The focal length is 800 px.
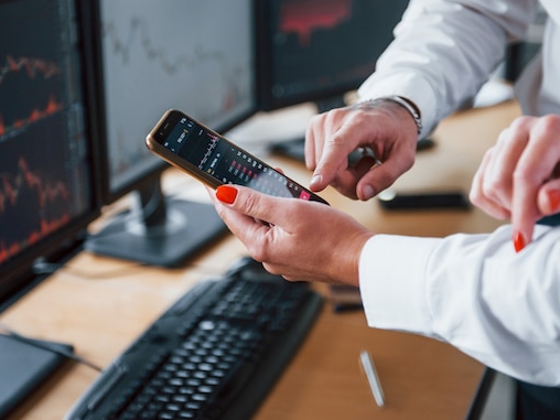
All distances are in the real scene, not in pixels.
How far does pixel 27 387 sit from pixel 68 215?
248mm

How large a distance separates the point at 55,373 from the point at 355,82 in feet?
3.07

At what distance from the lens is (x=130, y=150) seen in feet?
4.10

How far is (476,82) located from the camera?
1276 mm

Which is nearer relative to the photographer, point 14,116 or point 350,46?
point 14,116

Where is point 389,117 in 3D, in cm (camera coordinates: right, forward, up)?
(14, 103, 12)

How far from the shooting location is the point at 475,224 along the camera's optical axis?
4.61ft

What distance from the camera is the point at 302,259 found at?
83cm

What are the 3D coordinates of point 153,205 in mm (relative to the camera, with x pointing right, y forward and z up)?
(-223, 1423, 8)

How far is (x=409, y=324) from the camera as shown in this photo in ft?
2.61

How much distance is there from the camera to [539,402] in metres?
1.13

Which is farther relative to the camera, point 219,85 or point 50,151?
point 219,85

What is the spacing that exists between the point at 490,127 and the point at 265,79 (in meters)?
0.62

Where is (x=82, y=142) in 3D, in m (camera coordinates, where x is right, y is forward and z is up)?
(-0.27, 1.12, 0.09)

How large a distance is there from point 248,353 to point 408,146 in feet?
1.10

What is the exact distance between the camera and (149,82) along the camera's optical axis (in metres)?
1.25

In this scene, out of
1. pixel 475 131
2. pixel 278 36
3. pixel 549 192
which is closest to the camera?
pixel 549 192

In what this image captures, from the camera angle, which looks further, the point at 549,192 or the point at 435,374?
the point at 435,374

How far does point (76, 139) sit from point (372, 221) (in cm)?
56

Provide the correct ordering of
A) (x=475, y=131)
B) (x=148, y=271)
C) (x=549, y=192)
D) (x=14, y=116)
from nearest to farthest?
1. (x=549, y=192)
2. (x=14, y=116)
3. (x=148, y=271)
4. (x=475, y=131)

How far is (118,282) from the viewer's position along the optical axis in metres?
1.24

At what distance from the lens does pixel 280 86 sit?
1.58m

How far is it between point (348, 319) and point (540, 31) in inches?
70.5
